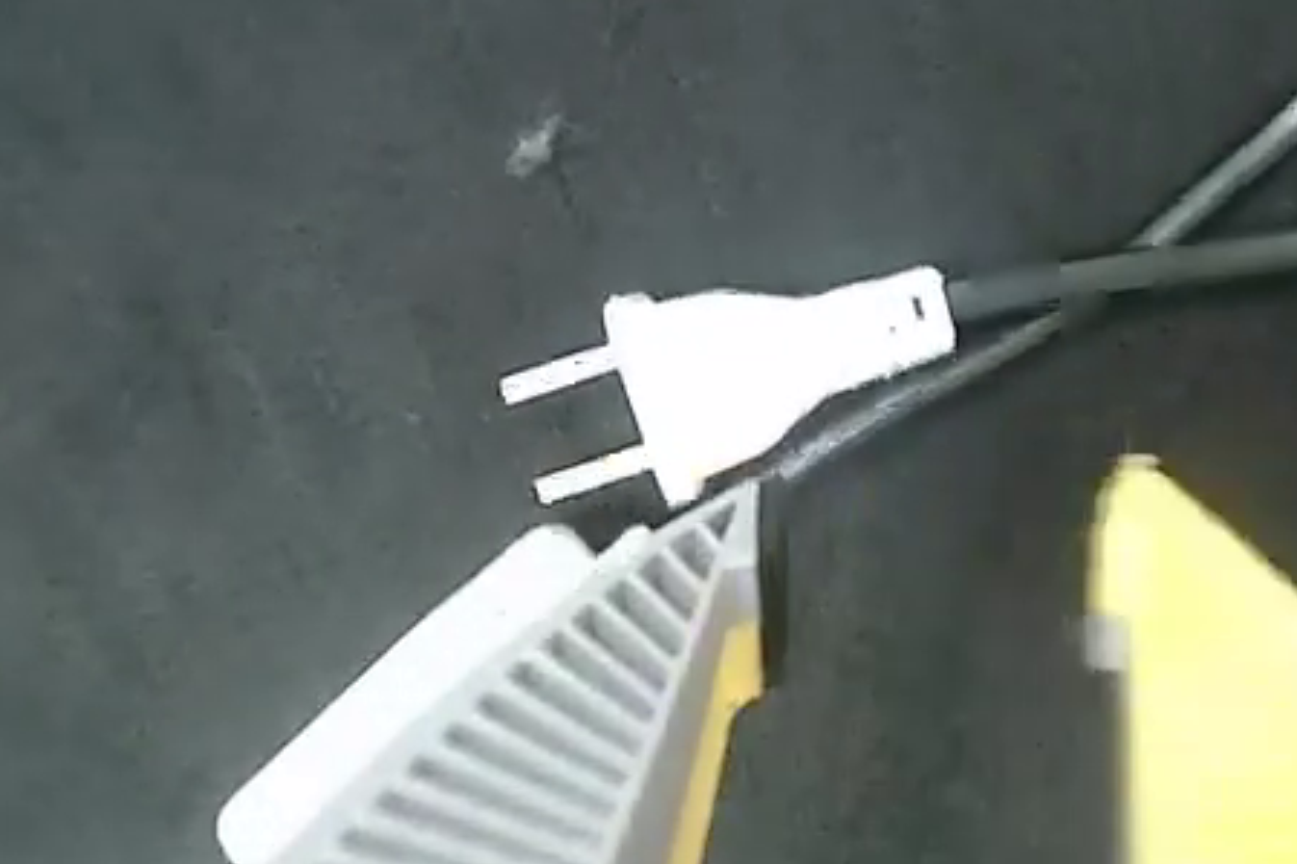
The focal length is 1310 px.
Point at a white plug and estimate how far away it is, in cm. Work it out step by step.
Position in the image: (723, 368)
Opposite edges: (721, 291), (738, 464)
Span in the image = √((738 − 721)² + (464 − 291)²) = 174 px
Real span ≈ 2.1 cm
Depth = focal length × real span ÷ span in the image = 1310 × 2.1 ÷ 174 = 15.8 cm
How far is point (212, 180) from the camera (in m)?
0.16
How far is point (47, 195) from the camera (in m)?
0.16
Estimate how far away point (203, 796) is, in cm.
16.7
